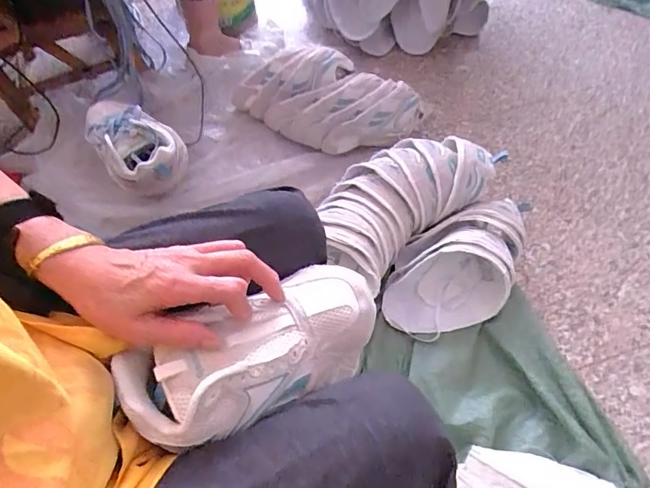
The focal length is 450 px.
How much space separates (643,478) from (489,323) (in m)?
0.305

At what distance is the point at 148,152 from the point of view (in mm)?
788

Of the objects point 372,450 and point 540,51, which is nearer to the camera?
point 372,450

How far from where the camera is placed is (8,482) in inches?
8.75

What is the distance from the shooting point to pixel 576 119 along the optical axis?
1.122 meters

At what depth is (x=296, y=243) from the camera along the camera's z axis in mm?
443

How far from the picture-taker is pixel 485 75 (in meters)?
1.201

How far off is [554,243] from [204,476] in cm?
83.1

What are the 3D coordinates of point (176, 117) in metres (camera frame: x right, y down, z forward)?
(-0.338, -0.289, 1.019)

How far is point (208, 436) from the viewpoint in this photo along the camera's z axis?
335mm

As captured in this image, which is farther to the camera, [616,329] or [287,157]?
[287,157]

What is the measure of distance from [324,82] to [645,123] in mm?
812

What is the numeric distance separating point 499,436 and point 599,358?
245 mm

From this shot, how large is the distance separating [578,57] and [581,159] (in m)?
0.411

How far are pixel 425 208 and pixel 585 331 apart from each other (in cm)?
36.5

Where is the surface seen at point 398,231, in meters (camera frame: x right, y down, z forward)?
(0.131, -0.023, 0.801)

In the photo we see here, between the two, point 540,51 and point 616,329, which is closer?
point 616,329

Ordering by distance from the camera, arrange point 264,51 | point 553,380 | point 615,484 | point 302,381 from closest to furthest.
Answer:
point 302,381 → point 615,484 → point 553,380 → point 264,51

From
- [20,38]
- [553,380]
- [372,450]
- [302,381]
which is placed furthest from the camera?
[20,38]

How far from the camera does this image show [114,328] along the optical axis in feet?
1.116

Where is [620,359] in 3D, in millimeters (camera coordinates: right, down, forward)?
(518, 202, 784)

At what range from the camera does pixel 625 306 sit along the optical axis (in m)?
0.834

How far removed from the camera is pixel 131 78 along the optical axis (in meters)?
1.007
